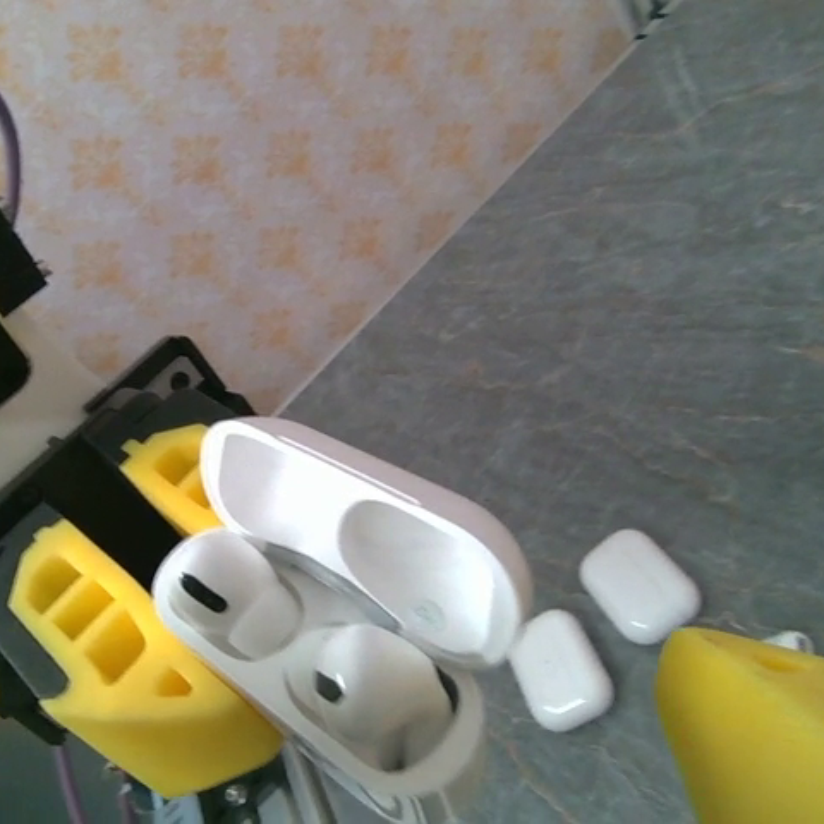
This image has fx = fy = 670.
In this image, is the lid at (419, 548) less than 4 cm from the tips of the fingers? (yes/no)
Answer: yes
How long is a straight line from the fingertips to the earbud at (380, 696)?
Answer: approximately 0.4 in
